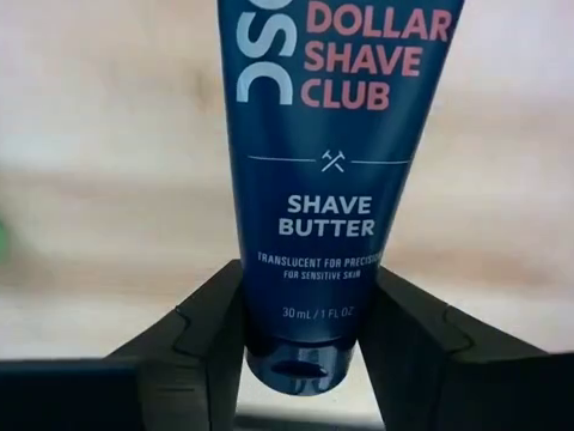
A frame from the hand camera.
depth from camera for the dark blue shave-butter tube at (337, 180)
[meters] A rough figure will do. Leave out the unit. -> 0.07
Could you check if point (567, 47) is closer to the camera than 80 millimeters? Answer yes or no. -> no
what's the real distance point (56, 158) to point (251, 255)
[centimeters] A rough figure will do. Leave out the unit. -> 15
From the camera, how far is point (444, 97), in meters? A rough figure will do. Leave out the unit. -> 0.16
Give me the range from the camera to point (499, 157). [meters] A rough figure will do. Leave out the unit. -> 0.17
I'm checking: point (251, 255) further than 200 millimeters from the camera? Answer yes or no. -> no
